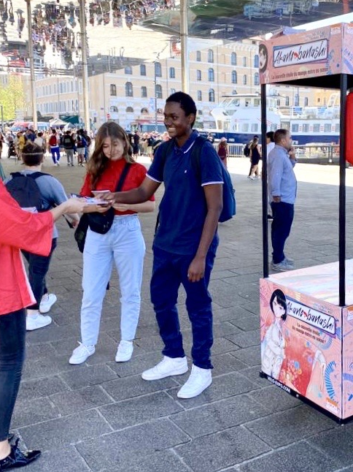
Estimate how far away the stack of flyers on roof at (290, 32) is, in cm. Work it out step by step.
Edges: (270, 36), (305, 30)
Real size ≈ 17.6 cm
Apparent size = √((305 - 270)² + (36 - 30)²) = 36 px
Focal length ≈ 510 px
Depth = focal length × real size / apparent size = 510 × 17.6 / 36 = 249.3 cm
